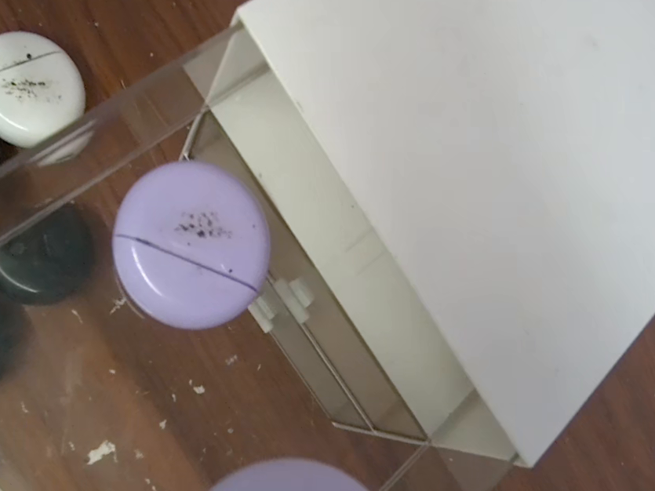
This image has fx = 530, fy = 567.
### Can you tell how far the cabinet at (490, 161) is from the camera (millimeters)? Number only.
198

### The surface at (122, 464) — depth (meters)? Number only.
0.248

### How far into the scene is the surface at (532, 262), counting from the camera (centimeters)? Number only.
19.7

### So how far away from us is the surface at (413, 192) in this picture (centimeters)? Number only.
18.0

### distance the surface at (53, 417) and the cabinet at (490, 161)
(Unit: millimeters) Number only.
222

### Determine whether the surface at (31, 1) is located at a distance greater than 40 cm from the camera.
no

